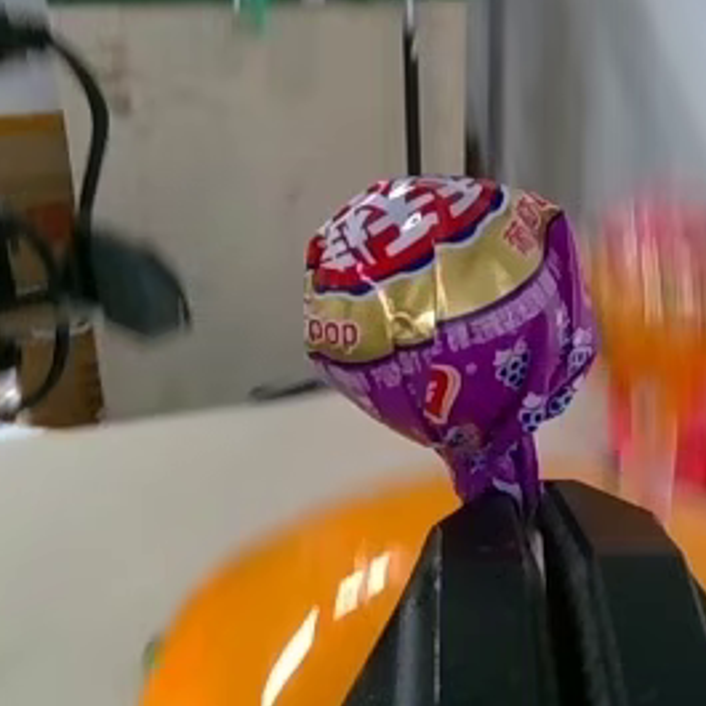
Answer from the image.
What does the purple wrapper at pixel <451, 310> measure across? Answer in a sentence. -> The width of the purple wrapper at pixel <451, 310> is 2.9 cm.
